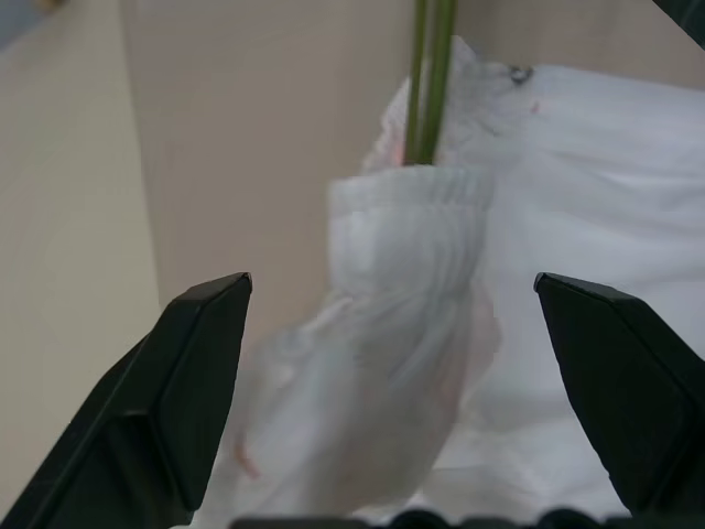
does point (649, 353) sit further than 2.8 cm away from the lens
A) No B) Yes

B) Yes

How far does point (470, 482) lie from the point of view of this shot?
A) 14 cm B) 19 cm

B) 19 cm

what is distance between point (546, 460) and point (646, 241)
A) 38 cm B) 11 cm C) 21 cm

B) 11 cm

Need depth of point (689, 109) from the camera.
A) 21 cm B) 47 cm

A) 21 cm

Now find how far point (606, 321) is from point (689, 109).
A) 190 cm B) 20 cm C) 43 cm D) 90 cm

B) 20 cm

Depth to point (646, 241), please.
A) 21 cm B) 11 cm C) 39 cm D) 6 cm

A) 21 cm

